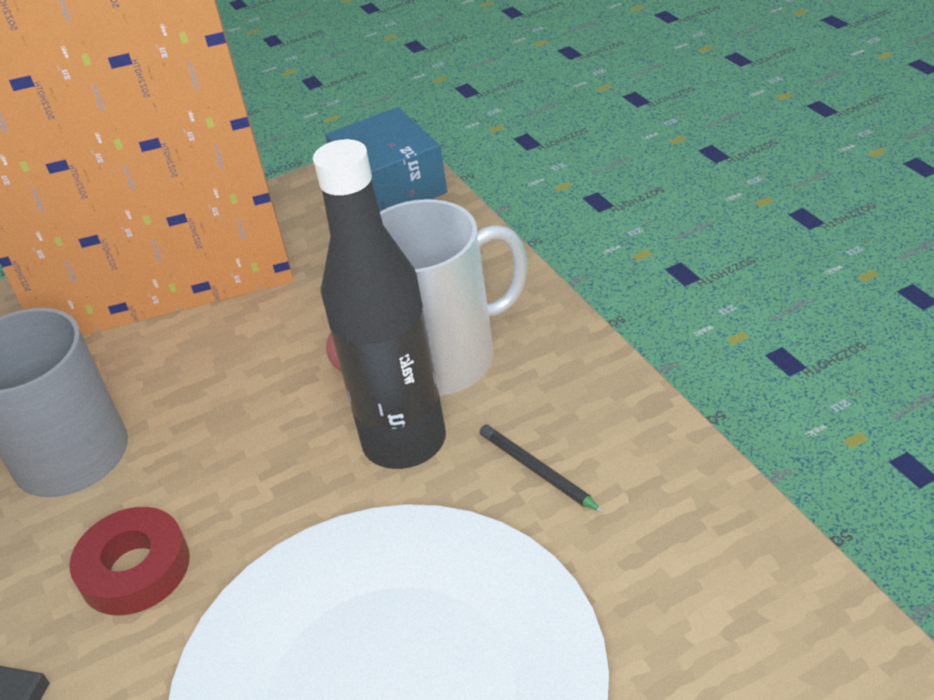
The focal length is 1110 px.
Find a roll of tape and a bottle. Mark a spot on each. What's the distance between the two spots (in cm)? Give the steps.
Roll of tape: at (138, 579), depth ≈ 68.3 cm
Bottle: at (376, 318), depth ≈ 66.1 cm
Gap in the image plane ≈ 21.8 cm
Depth gap = 68.3 - 66.1 = 2.2 cm
Distance = √(gap in the image plane² + depth gap²) = √(21.8² + 2.2²) = 21.9 cm
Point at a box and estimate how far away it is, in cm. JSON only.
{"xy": [398, 157], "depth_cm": 94.7}
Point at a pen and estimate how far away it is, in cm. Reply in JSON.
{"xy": [538, 467], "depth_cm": 72.6}
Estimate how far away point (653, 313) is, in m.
1.919
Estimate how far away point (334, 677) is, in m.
0.633
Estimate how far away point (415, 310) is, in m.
0.679
